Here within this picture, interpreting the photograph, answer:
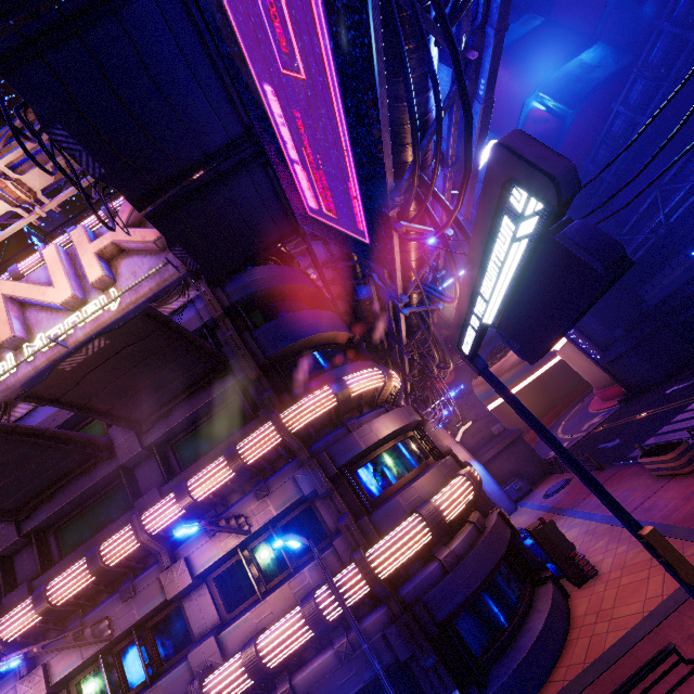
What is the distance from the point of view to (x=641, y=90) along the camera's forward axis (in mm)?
23891

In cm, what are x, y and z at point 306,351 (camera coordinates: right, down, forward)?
(-159, 19, 1359)

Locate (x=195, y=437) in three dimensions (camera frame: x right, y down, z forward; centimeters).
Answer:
(-563, 337, 1291)

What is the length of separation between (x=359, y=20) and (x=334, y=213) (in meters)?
5.47

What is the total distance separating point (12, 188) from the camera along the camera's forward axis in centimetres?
1476

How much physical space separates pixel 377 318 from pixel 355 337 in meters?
3.53

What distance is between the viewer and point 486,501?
29.7 meters

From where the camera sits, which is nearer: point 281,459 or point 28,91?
point 28,91

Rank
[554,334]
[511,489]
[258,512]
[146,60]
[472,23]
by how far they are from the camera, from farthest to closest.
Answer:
[511,489], [258,512], [146,60], [472,23], [554,334]

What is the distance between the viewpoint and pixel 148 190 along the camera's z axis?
991 cm

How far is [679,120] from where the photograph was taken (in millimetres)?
27500

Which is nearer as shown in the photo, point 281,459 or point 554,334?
point 554,334

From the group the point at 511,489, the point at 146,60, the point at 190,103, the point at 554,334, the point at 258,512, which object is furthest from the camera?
the point at 511,489

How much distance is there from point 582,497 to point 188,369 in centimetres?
1996

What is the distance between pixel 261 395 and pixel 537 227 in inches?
404

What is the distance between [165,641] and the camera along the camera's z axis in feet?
34.9

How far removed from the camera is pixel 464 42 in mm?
6516

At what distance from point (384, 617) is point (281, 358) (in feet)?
28.1

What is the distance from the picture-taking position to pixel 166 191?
1005cm

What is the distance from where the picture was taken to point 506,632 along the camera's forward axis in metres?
9.40

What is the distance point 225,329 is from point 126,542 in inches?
294

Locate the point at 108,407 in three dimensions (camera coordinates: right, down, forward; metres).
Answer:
(-7.65, 1.93, 11.16)

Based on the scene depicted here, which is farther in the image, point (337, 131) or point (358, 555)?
point (358, 555)
